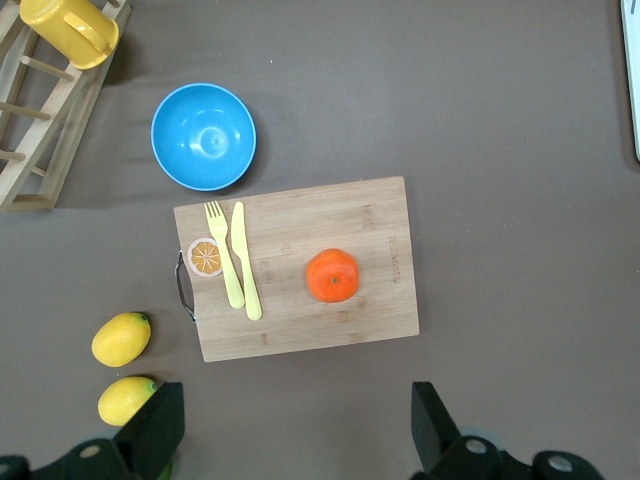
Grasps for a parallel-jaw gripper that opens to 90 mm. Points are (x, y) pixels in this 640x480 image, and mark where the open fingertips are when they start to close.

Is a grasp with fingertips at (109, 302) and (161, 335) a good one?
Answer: No

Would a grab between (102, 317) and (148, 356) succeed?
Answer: Yes

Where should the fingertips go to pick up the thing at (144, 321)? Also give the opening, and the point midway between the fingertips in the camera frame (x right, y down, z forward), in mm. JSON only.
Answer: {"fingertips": [[105, 314], [144, 359]], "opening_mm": 85, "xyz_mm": [-286, 134, 556]}

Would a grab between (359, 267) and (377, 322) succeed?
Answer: No

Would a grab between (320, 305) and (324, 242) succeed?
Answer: Yes

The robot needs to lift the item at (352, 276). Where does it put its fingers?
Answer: [[300, 279], [365, 268]]

